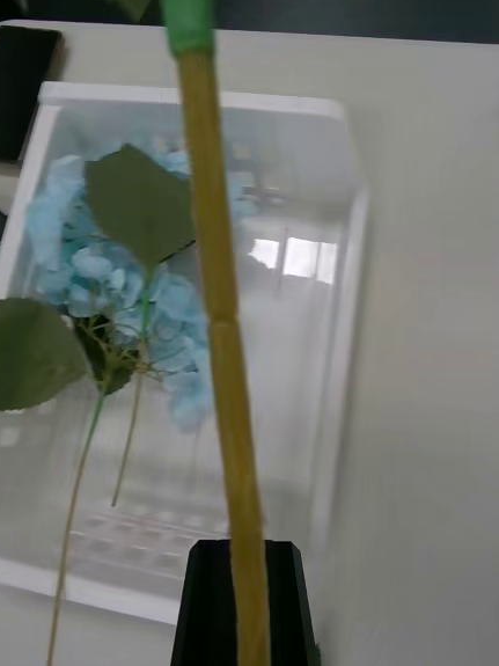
1. What's the distance from my viewpoint to the spot at pixel (422, 592) in centimetres?
37.3 centimetres
2. Say the depth of the spot at pixel (375, 123). (in centimetres)
45.6 centimetres
3. Tell which is farther away: the spot at pixel (331, 229) or the spot at pixel (327, 469).
the spot at pixel (331, 229)
4. checking depth order, the spot at pixel (243, 145) or the spot at pixel (75, 41) nearer the camera?
the spot at pixel (243, 145)
5. Depth to the spot at pixel (479, 33), please. (in centimetres)
124.0 centimetres
6. Report the point-to-point distance between the spot at pixel (327, 469) and the spot at pixel (479, 33). (in centimetres)
141.5 centimetres
